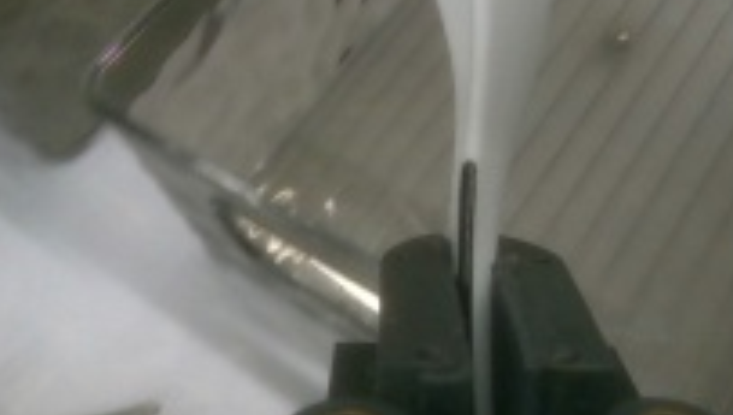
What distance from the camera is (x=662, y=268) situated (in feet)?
0.707

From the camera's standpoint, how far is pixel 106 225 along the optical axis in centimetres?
25.4

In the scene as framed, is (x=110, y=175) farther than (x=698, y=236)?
Yes

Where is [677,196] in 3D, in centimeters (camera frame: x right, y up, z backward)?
(9.1, 0.3, -22.6)

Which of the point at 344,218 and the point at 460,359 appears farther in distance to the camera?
the point at 344,218

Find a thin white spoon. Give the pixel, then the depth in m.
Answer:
(496, 45), 0.094 m

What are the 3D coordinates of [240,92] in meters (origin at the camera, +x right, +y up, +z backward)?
(-0.036, 0.033, -0.229)

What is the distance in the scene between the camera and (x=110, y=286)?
0.797 feet

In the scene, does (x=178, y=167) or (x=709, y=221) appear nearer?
(x=178, y=167)

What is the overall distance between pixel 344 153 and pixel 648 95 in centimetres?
9.7

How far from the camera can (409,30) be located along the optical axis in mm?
273

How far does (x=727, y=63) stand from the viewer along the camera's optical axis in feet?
0.808

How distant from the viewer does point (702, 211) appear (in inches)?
8.75

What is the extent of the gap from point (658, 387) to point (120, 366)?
150 millimetres

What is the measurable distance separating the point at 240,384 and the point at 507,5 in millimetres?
154

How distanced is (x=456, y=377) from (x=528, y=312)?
0.041ft

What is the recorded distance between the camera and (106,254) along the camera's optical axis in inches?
9.79

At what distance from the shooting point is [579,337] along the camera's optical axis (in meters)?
0.077
